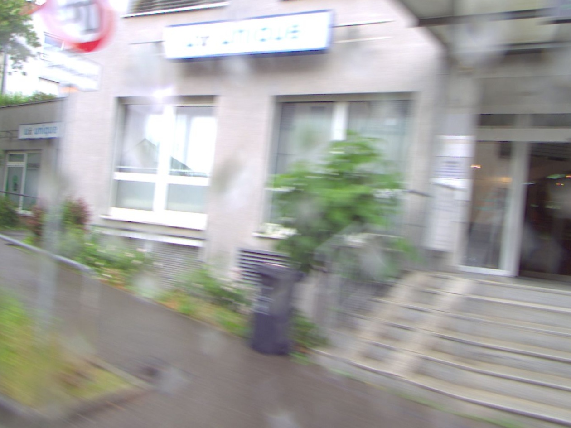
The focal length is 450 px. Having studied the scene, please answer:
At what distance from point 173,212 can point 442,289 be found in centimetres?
533

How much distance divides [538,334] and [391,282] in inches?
66.7

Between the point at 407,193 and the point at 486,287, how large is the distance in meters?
2.25

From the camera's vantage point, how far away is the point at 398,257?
5.73 metres

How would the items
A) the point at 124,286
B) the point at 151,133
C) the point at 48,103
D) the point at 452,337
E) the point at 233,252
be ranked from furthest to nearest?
the point at 48,103
the point at 151,133
the point at 233,252
the point at 124,286
the point at 452,337

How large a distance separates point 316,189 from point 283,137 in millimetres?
3124

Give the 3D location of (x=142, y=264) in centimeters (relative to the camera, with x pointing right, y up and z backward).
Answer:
(-225, -78, -693)

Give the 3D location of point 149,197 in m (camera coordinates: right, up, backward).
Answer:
(-2.75, 0.32, -8.93)

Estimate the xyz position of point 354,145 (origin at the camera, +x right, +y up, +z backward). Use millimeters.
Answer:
(925, 890, -6200)

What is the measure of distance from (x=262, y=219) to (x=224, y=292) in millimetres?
1996

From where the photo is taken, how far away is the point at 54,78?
3.22 m

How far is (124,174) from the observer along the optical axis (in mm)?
9208

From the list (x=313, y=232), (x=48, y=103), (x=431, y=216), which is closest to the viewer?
(x=313, y=232)

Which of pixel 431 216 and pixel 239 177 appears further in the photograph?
pixel 239 177

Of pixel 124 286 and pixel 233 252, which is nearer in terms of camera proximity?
pixel 124 286

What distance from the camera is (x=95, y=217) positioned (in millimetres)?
9089

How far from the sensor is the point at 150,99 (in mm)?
3780

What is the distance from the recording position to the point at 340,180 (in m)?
5.74

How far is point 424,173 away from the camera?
6.89m

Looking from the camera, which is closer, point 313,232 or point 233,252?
point 313,232

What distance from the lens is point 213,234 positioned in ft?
26.5

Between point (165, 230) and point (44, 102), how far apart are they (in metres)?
12.8

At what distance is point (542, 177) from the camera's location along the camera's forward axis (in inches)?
443
